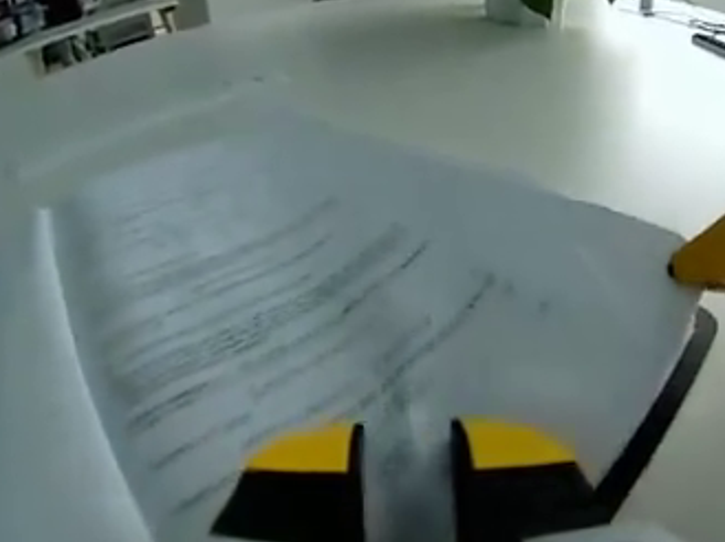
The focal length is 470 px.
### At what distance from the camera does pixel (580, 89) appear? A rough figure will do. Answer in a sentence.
Relative to the camera, pixel (580, 89) sits at a depth of 0.37m.

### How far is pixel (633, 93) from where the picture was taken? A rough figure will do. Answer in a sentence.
Pixel (633, 93) appears at a camera distance of 0.36m.

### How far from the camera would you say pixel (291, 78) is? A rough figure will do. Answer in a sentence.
From the lens, pixel (291, 78) is about 0.45m away.

